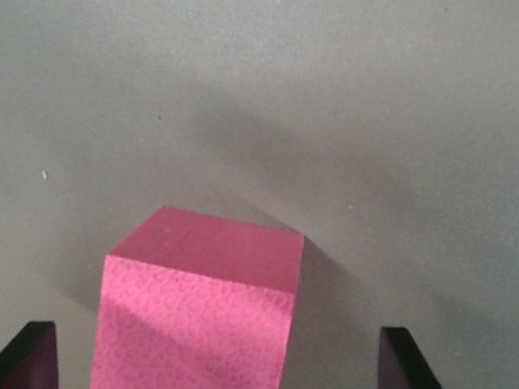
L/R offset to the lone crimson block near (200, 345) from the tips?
Left by 0.006m.
